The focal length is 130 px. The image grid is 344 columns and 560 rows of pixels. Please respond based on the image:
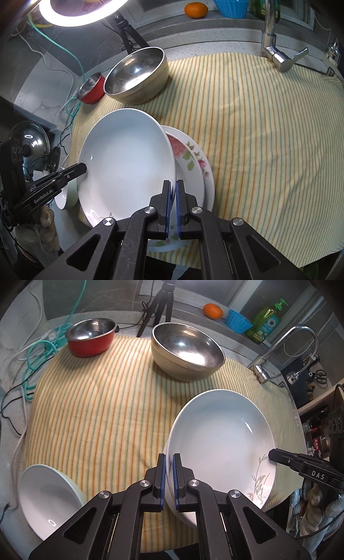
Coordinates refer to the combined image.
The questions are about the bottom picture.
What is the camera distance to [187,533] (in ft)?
0.498

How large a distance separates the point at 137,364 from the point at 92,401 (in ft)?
0.381

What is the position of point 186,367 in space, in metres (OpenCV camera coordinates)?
(0.025, -0.083, 0.186)

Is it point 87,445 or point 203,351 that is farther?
point 203,351

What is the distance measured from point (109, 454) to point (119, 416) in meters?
0.059

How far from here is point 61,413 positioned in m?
0.163

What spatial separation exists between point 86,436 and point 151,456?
103 millimetres

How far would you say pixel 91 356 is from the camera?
208mm

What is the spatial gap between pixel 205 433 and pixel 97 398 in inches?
6.90

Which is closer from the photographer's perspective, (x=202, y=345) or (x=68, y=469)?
(x=68, y=469)

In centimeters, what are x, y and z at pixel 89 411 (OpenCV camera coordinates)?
(-12.7, -1.8, 18.1)

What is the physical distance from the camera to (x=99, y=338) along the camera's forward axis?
17.5cm

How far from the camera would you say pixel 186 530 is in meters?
0.155

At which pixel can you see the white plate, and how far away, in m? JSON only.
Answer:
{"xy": [221, 439], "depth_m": 0.169}

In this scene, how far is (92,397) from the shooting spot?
18.9cm

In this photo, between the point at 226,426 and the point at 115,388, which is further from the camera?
the point at 115,388

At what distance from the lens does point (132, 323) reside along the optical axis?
341 mm

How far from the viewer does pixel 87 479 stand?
0.482 feet
